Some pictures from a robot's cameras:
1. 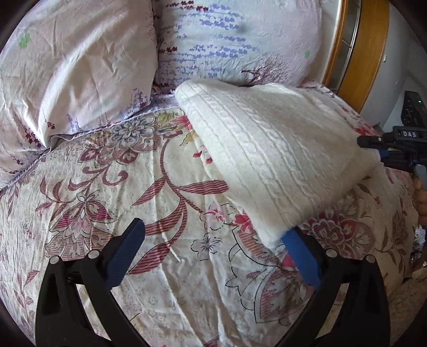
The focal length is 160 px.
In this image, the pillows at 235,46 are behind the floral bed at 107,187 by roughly 60 millimeters.
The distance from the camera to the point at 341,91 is 1063 millimeters.
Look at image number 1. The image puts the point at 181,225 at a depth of 131 millimeters.
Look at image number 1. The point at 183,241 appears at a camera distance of 120 millimeters.
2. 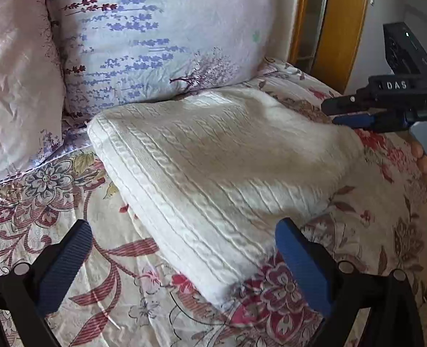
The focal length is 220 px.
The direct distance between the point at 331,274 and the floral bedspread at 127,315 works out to 141 millimeters.
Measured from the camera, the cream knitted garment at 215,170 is 177 millimeters away.
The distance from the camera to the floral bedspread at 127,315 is 133 millimeters.
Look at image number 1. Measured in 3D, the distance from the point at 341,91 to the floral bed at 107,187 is 1828 millimeters.
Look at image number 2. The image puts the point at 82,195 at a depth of 205 millimeters.
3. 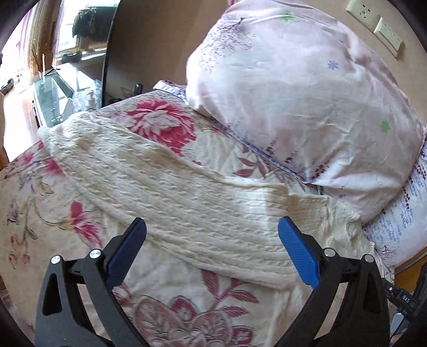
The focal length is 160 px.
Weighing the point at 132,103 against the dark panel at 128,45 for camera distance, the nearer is the point at 132,103.
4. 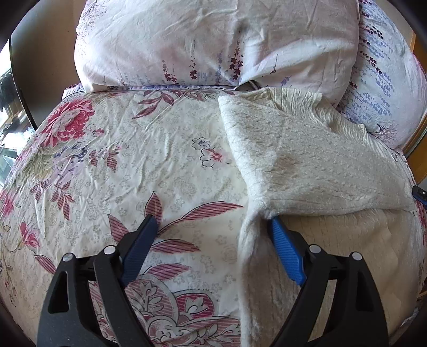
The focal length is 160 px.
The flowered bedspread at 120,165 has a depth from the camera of 141 millimeters.
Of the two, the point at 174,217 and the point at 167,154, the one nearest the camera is the point at 174,217.
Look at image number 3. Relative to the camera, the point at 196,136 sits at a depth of 248 millimeters.
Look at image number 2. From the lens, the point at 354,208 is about 232 millimeters away.
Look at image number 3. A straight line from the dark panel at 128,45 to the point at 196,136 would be 516 millimeters long.
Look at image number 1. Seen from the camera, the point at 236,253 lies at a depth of 119 millimeters.
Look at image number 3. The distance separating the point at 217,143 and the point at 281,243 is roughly 174 millimeters.
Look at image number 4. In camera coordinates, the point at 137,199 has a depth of 124 millimeters.
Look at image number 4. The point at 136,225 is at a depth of 111 millimeters.
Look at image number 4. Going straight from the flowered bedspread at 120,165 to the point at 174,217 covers 77 millimeters.
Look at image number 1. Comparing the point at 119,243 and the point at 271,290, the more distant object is the point at 271,290.
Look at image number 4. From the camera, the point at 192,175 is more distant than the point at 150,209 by 23 millimeters.
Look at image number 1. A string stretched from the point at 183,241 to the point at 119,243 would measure 56 millimeters.
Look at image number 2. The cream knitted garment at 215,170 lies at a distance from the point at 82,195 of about 142 millimeters.
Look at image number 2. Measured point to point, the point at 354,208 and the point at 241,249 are 181 millimeters apart.
